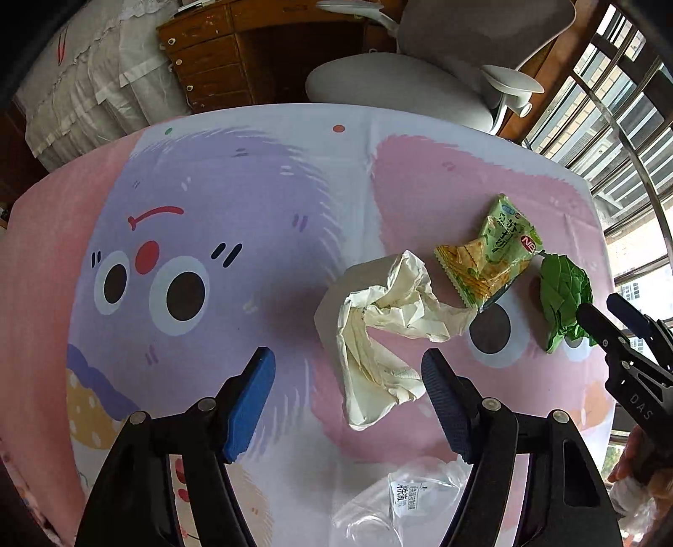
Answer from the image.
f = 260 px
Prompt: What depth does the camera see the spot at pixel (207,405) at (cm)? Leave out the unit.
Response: 7.5

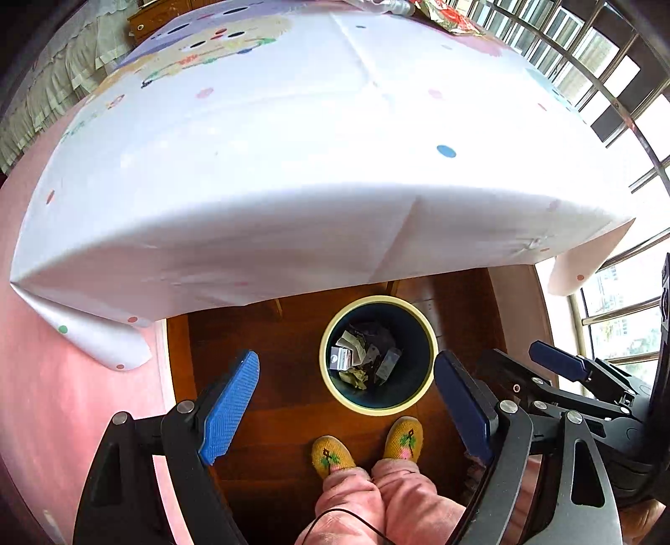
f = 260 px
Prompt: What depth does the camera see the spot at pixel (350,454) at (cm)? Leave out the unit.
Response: 66.3

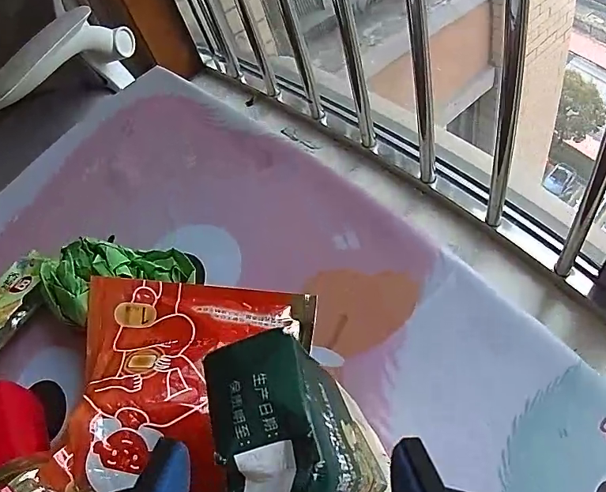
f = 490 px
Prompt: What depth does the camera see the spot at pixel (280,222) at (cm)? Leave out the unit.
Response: 28.7

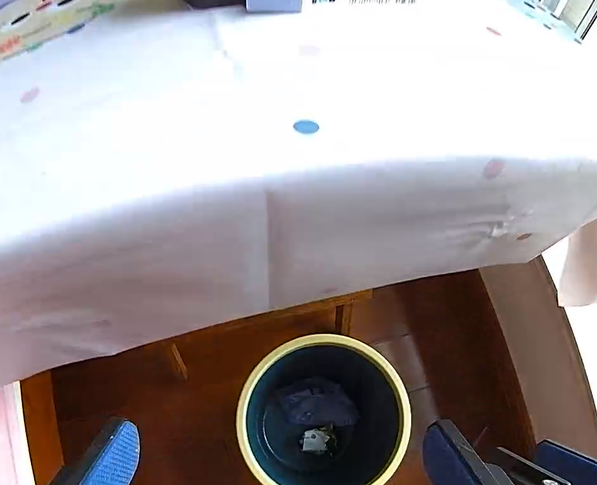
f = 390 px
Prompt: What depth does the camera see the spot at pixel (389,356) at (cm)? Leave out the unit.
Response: 76.4

